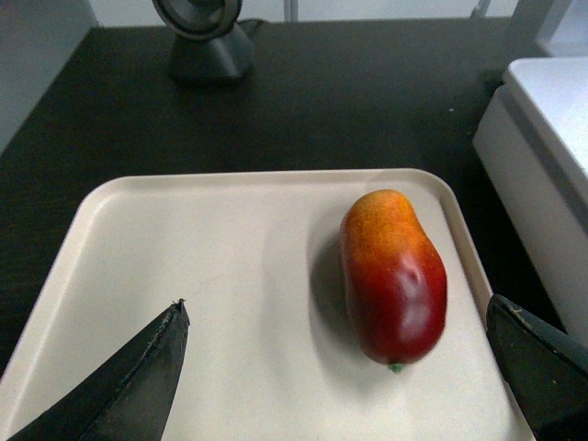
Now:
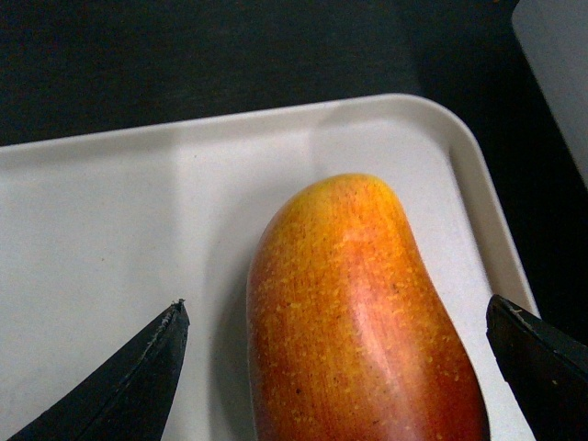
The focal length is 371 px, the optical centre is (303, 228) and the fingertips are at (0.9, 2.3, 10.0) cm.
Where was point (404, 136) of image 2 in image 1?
[416, 190]
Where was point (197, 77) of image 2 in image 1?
[305, 155]
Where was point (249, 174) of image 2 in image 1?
[333, 199]
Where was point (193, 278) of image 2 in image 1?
[301, 244]
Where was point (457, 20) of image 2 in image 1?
[445, 142]
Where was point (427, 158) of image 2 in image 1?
[428, 202]
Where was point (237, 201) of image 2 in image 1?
[325, 211]
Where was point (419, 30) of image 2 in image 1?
[425, 144]
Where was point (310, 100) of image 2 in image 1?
[366, 167]
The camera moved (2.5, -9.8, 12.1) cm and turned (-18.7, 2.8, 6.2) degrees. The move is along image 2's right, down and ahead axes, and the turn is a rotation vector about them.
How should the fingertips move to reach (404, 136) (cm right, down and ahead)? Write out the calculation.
In image 1: (416, 190)
Lens distortion: small
Without the rotation = (416, 190) rotated by (18.7, -2.8, -6.2) degrees = (394, 48)
Disparity in y = 48 - 136 = -88 px
Pixels from centre = 48 - 228 = -180 px
Depth = (focal length × move down - pixels from centre × move ahead) / disparity = (371 × (-9.8) - (-180) × 12.1) / (-88) = (-3635.8 - (-2178)) / (-88) = -1457.8 / (-88) = 16.6 cm
Right of the camera = (x - centre x) × depth / focal length = (404 - 303) × 16.6 / 371 = 4.5 cm
Down from the camera = (y - centre y) × depth / focal length = (136 - 228) × 16.6 / 371 = -4.1 cm
Offset = (right, down, depth) - fingertips = (4.5, -4.1, 16.6) - (0.9, 2.3, 10.0) = (3.6, -6.4, 6.6) cm
Would the fingertips close on that exact spot? no
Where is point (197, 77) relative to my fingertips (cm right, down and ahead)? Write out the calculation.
In image 1: (305, 155)
Lens distortion: small
Without the rotation = (305, 155) rotated by (18.7, -2.8, -6.2) degrees = (270, 17)
Disparity in x = 270 - 197 = 73 px
Pixels from centre = 270 - 303 = -33 px
Depth = (focal length × move right - pixels from centre × move ahead) / disparity = (371 × 2.5 - (-33) × 12.1) / 73 = (927.5 - (-399.3)) / 73 = 1326.8 / 73 = 18.2 cm
Right of the camera = (x - centre x) × depth / focal length = (197 - 303) × 18.2 / 371 = -5.2 cm
Down from the camera = (y - centre y) × depth / focal length = (77 - 228) × 18.2 / 371 = -7.4 cm
Offset = (right, down, depth) - fingertips = (-5.2, -7.4, 18.2) - (0.9, 2.3, 10.0) = (-6.1, -9.7, 8.2) cm
Would the fingertips close on that exact spot? no
